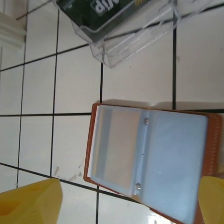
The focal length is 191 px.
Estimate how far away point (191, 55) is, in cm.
19.0
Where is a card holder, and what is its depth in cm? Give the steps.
Pixel: (174, 154)
Edges: (153, 210), (163, 111)
Apparent span = sqrt((163 - 153)^2 + (210 - 111)^2) = 100 px
True span ≈ 9.9 cm
Depth = focal length * true span / apparent span = 191 * 9.9 / 100 = 18.9 cm
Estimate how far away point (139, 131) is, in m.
0.20
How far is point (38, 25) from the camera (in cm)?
34.7
